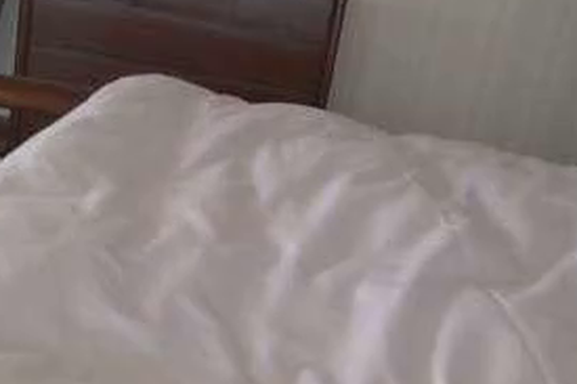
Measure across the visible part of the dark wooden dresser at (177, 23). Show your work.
Actual span ≈ 112.8 cm
Opposite edges: (22, 8), (337, 40)
Span in the image = sqrt((337 - 22)^2 + (40 - 8)^2) = 317 px
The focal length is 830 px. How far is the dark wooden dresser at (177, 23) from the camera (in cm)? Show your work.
Distance from the camera = focal length * actual span / span in the image = 830 * 112.8 / 317 = 295.3 cm
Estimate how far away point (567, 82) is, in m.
3.571
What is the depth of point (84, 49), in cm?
297.3
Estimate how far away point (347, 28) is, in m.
3.462
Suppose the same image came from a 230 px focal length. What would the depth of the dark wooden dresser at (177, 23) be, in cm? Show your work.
Distance from the camera = focal length * actual span / span in the image = 230 * 112.8 / 317 = 81.8 cm
